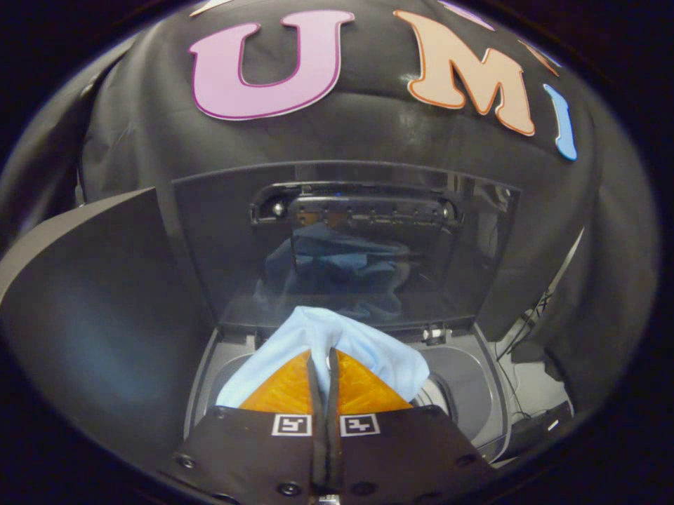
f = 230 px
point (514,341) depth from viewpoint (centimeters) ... 95.7
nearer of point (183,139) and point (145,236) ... point (145,236)
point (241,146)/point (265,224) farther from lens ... point (241,146)
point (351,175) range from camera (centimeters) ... 17.4
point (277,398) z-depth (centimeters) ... 7.4
